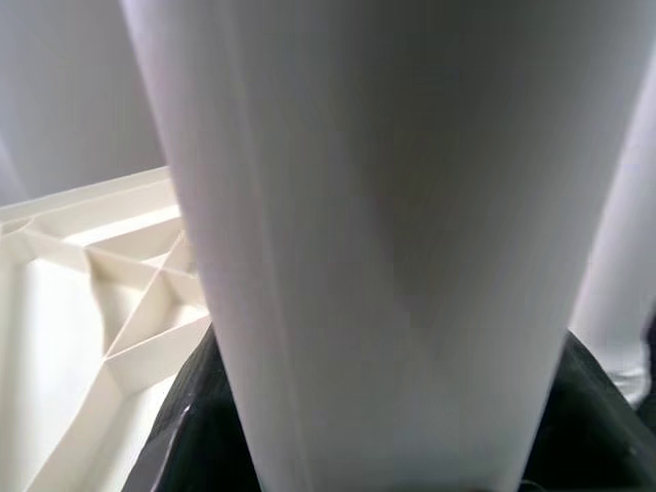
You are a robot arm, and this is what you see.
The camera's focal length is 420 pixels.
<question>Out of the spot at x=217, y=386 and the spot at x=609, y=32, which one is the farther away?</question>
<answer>It would be the spot at x=217, y=386.</answer>
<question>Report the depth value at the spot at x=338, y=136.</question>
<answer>4.3 cm or so.</answer>
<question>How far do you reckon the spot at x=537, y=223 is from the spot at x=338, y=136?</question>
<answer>approx 2.6 cm</answer>
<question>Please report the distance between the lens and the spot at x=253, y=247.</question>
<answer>I'd say 5.1 cm.</answer>
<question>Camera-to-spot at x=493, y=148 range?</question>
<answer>About 4.3 cm.</answer>
